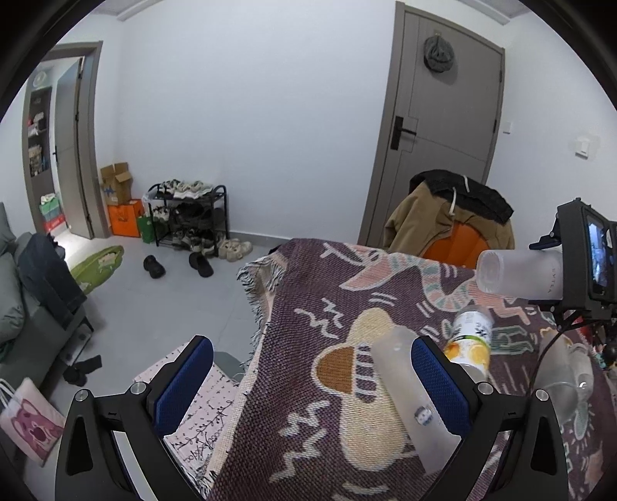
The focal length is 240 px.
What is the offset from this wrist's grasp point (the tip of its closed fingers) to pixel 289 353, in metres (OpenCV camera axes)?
(-0.022, 0.054, 0.104)

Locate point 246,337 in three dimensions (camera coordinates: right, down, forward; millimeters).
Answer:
(-333, 365, 1176)

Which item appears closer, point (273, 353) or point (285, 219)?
point (273, 353)

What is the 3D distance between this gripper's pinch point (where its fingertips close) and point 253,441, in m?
0.110

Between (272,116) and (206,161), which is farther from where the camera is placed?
(206,161)

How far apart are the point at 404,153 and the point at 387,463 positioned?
162.5 centimetres

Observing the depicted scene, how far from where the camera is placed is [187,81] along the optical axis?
1158mm

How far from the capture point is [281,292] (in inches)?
12.12

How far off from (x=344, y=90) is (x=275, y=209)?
0.987 metres

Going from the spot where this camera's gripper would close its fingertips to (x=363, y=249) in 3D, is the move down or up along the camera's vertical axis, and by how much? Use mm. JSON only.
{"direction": "up", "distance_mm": 65}

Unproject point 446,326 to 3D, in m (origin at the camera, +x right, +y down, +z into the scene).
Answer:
(0.210, 0.091, 0.317)

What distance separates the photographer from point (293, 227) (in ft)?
5.807

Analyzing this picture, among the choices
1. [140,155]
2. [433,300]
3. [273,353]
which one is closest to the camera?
[273,353]

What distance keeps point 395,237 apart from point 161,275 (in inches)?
59.02

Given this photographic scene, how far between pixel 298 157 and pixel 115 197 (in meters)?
1.709

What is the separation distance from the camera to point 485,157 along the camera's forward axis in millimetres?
1249

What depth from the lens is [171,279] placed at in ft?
4.683

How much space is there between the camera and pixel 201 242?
160.6 cm

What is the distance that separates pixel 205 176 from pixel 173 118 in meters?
0.576

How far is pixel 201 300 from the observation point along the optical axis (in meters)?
1.325

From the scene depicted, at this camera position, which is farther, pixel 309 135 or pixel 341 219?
pixel 341 219

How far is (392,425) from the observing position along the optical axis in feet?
0.627

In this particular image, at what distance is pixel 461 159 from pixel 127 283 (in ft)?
8.305

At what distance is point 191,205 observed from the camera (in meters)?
1.556

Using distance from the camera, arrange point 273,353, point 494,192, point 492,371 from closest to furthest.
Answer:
1. point 273,353
2. point 492,371
3. point 494,192

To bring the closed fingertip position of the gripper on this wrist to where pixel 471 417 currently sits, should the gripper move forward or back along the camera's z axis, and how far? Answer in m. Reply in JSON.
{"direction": "back", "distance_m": 0.078}

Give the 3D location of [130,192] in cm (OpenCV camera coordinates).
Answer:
(-171.2, -71.1, 169.6)
